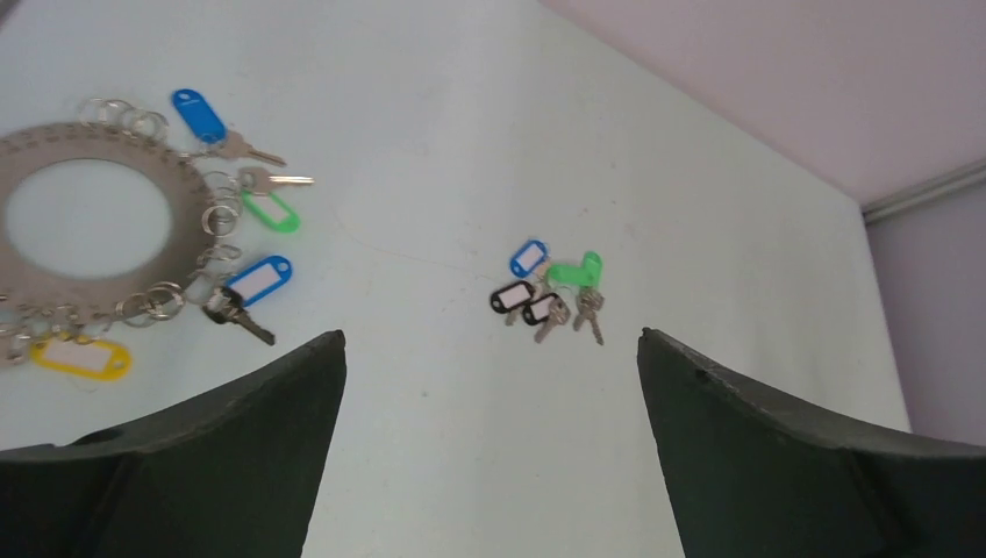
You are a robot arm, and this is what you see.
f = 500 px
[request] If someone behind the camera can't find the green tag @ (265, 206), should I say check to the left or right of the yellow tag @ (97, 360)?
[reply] Right
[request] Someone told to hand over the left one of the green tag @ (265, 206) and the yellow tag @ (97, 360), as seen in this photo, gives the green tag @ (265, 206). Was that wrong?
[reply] Yes
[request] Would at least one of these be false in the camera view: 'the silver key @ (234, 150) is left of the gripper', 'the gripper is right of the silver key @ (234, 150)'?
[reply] No
